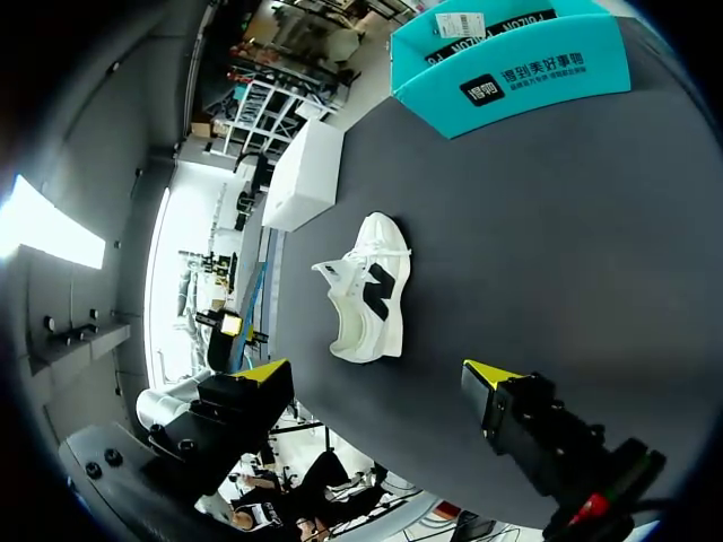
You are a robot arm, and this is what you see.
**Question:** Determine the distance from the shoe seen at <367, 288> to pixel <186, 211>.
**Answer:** About 5.019 m, straight-line.

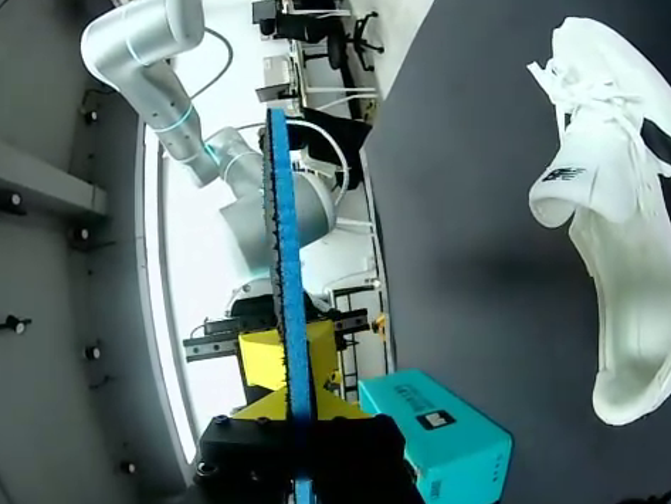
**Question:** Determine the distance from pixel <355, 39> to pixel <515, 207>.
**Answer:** About 3.046 m, straight-line.

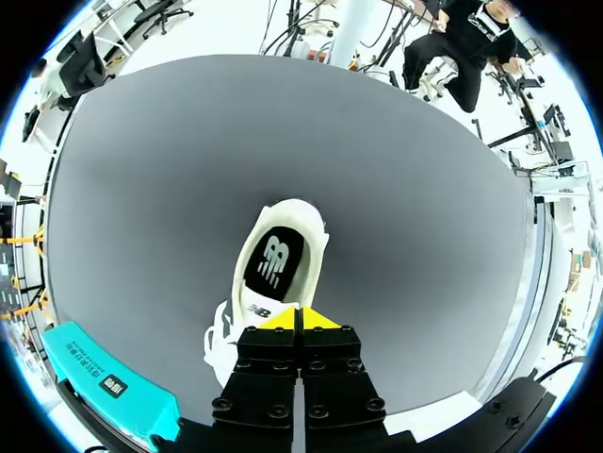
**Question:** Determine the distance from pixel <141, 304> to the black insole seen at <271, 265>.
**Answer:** About 0.256 m, straight-line.

